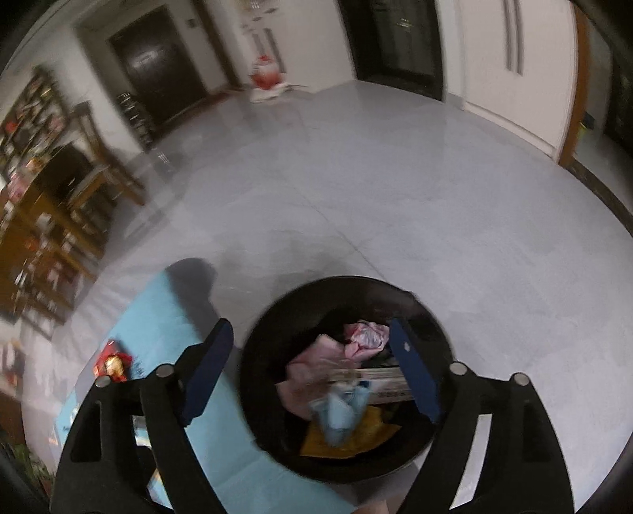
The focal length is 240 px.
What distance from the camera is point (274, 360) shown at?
27.5cm

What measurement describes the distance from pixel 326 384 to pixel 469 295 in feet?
1.57

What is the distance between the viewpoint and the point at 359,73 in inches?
65.93

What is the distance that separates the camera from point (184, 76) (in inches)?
108.68

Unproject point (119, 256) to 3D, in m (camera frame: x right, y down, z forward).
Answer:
(-1.170, -0.008, 1.124)

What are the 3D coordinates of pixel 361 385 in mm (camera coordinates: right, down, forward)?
(57, 156, 263)

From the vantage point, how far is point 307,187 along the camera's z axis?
95.0 centimetres

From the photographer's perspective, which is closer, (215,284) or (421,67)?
(215,284)

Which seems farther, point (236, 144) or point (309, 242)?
point (236, 144)

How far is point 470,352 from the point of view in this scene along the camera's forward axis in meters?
0.46

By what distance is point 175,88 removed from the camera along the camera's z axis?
2.80m

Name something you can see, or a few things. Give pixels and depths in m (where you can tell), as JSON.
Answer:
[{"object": "soft blue face mask", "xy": [340, 411], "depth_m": 0.227}, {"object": "crumpled pink plastic wrapper", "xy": [365, 333], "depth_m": 0.311}, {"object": "glossy pale grey tiled floor", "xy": [395, 205], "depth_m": 0.777}, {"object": "round black bin", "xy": [442, 327]}, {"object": "flat yellow packet", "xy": [371, 435], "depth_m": 0.221}]

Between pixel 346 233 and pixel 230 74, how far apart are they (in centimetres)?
379.8

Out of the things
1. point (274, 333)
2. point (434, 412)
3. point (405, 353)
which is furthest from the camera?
point (274, 333)

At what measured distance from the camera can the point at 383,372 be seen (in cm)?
27.5

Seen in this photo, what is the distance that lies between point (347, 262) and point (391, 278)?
5.32 inches

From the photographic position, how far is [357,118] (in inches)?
48.52

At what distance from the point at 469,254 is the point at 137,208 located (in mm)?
1933
